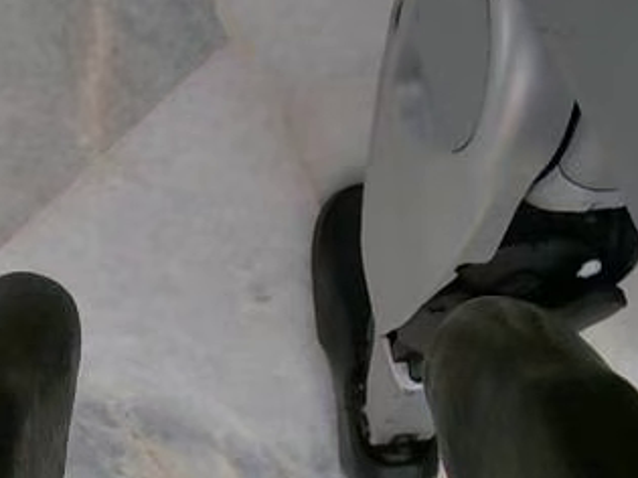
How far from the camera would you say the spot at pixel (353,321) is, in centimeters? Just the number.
50.2
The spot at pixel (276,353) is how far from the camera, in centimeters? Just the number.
54.1
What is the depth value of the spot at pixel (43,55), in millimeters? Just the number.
519
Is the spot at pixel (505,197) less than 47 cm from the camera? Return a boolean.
true
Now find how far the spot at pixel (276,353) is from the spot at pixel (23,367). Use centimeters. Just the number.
46.8
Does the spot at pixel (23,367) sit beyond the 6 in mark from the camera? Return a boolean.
false
